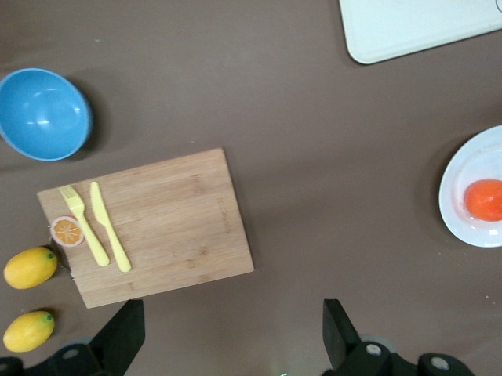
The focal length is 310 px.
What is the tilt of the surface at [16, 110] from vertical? 40°.
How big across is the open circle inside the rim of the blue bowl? 12.6 centimetres.
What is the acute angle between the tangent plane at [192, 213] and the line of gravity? 89°.
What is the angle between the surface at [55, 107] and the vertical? 81°.
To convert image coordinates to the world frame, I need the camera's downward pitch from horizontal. 77°.
